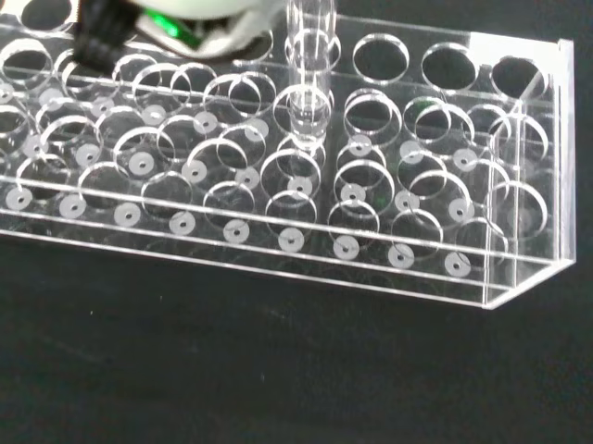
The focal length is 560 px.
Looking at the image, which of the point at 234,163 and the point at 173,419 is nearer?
the point at 173,419

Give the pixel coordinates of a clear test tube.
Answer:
(308, 74)

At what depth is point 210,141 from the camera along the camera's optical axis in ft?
0.864

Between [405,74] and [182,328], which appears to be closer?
[182,328]

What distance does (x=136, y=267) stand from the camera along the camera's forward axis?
247mm

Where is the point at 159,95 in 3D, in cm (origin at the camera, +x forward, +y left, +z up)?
(27.1, 6.6, 6.1)

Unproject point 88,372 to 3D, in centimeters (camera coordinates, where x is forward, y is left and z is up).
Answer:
(23.2, 8.5, -6.1)

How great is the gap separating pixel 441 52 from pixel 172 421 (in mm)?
212

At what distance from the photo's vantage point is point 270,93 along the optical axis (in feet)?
0.888

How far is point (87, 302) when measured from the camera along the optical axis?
0.793 ft

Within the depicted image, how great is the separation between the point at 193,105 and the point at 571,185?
0.552 feet

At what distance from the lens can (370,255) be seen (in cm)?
24.7

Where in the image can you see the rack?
[518, 186]

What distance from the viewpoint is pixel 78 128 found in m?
0.264

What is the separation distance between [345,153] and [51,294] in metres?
0.143

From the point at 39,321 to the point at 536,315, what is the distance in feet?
0.686

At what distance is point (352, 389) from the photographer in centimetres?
23.1

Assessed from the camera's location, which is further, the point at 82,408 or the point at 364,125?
the point at 364,125

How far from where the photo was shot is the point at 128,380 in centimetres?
23.1
